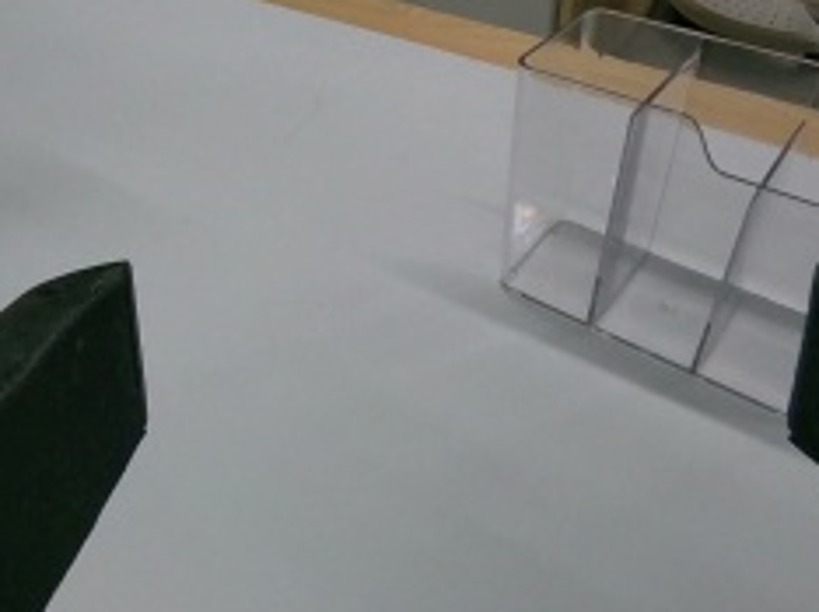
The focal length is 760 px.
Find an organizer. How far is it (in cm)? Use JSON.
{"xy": [649, 99], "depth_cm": 24.3}
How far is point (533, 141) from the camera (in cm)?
26.5
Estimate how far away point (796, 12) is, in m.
1.744
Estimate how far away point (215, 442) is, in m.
0.256
